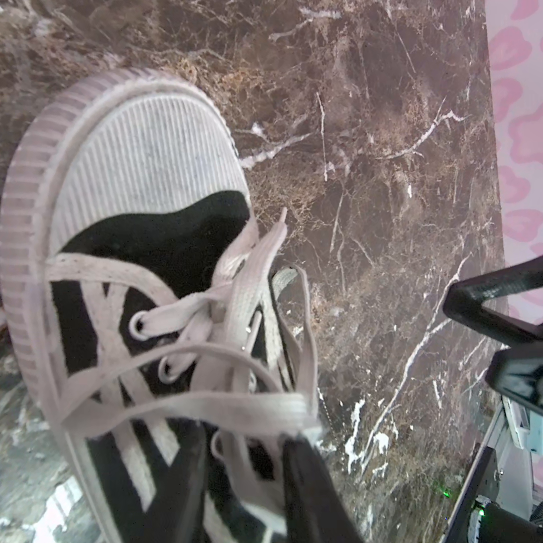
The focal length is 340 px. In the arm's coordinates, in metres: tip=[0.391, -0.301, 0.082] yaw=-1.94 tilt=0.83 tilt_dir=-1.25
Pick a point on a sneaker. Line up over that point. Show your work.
Sneaker: at (153, 343)
Spot straight below the gripper: (134, 378)
Offset right in the picture ≈ -0.012 m, ignoring height (the point only appears right of the landing spot because of the viewpoint)
Offset up in the picture ≈ 0.023 m
Picture right, in the arm's axes = (cos(yaw), sin(yaw)) = (cos(-1.94), sin(-1.94)) = (-0.361, -0.933)
Picture up, in the arm's axes = (-sin(yaw), cos(yaw)) = (0.933, -0.361)
Move = offset right × picture right + offset up × picture up = -0.012 × (-0.361, -0.933) + 0.023 × (0.933, -0.361) = (0.026, 0.003) m
Goal = tip + move = (0.391, -0.301) + (0.026, 0.003) = (0.417, -0.298) m
Distance to move = √(0.026² + 0.003²) = 0.026 m
Lined up already (within 0.02 m)? 0.026 ≥ 0.02, so no
